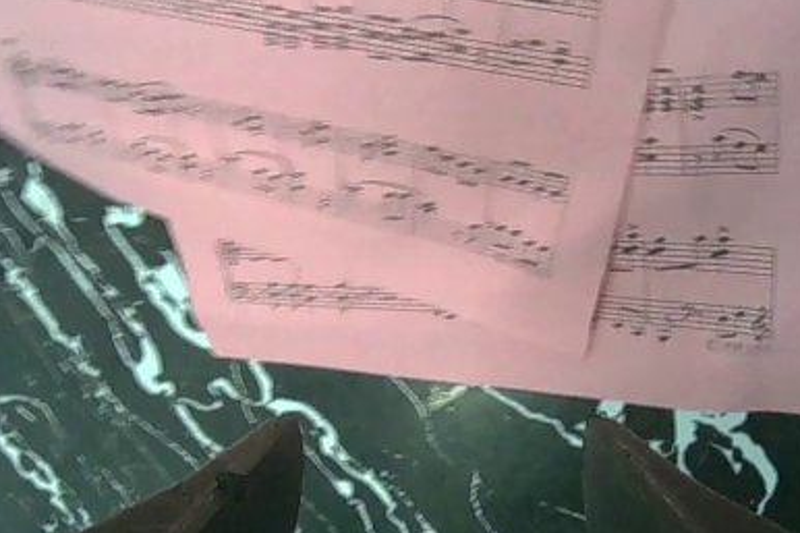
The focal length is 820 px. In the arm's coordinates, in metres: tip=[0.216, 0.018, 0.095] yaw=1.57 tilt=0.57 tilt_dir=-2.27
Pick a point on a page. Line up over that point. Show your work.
Page: pixel (361, 42)
Where the gripper would land: (585, 263)
Offset right in the image ~ -0.065 m
Offset up in the image ~ 0.051 m
Image right, in the arm's axes = (cos(yaw), sin(yaw)) = (cos(1.57), sin(1.57)) = (0.001, 1.000)
Image up, in the arm's axes = (-sin(yaw), cos(yaw)) = (-1.000, 0.001)
Move = offset right * image right + offset up * image up = -0.065 * (0.001, 1.000) + 0.051 * (-1.000, 0.001) = (-0.051, -0.065) m
Goal = tip + move = (0.216, 0.018) + (-0.051, -0.065) = (0.165, -0.047) m
Length of the move = sqrt((-0.051)**2 + (-0.065)**2) = 0.083 m
Lined up already (within 0.02 m)? 0.083 >= 0.02, so no
